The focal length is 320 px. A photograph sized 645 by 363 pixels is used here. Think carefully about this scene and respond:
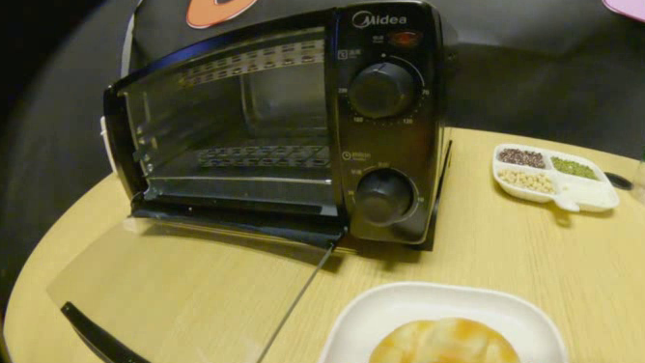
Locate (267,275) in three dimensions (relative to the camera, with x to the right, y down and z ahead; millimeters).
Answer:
(-48, 82, 241)

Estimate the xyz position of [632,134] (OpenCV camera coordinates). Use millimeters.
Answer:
(628, -177, 409)

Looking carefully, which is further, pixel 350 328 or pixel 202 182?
pixel 202 182

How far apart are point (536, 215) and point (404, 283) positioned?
17.9cm

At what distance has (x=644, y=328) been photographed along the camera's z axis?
0.332ft

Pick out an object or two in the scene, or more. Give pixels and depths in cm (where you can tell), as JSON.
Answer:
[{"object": "black handle", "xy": [107, 348]}, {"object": "black electric oven", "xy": [276, 129]}, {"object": "white plate", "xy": [440, 308], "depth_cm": 17.4}, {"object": "white divided snack tray", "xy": [557, 179], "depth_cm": 28.7}]

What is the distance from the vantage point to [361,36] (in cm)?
16.5

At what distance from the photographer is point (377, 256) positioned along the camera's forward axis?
24.2 cm

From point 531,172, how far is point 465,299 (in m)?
0.24

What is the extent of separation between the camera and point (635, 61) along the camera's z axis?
13.82 inches

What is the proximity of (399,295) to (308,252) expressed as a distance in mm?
97

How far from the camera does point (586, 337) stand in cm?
11.9

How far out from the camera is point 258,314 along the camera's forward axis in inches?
8.07

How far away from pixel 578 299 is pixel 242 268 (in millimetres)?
278

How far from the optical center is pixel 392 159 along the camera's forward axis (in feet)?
0.64

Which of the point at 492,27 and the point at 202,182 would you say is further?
the point at 492,27

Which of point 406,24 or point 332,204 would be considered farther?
point 332,204

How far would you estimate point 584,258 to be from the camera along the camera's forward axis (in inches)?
7.33
